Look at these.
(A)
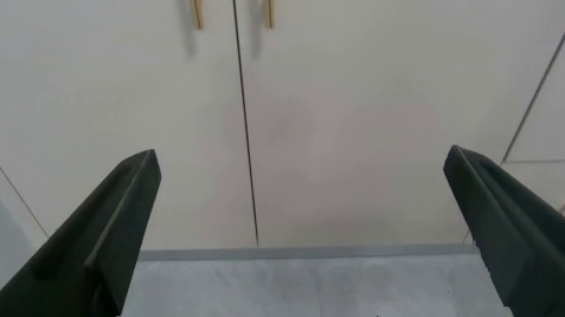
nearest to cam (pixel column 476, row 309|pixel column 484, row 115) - pixel column 484, row 115
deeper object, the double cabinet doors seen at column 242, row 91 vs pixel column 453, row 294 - pixel column 453, row 294
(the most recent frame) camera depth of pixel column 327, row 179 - 61.9 cm
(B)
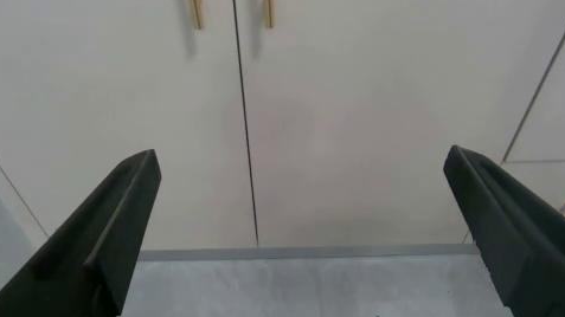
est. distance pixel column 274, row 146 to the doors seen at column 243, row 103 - 8.4 cm
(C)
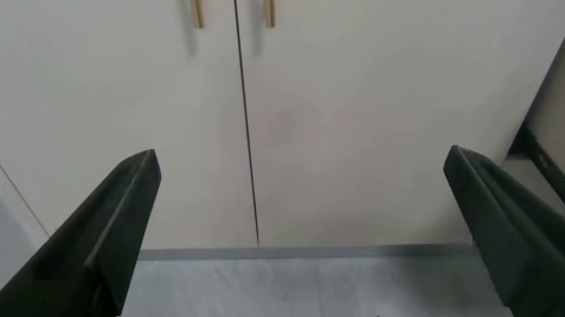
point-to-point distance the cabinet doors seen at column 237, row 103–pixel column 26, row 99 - 27.3 cm
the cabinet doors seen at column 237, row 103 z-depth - 52.0 cm
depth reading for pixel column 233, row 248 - 78.6 cm
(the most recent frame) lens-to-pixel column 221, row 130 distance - 54.7 cm
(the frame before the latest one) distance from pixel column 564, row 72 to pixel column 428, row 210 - 28.4 cm
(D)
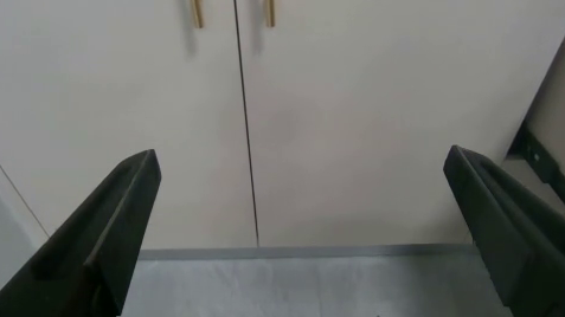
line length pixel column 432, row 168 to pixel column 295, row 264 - 34.7 cm
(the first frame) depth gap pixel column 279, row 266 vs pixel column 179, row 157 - 22.3 cm
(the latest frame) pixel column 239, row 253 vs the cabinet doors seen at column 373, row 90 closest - the cabinet doors seen at column 373, row 90
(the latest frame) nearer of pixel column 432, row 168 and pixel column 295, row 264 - pixel column 432, row 168
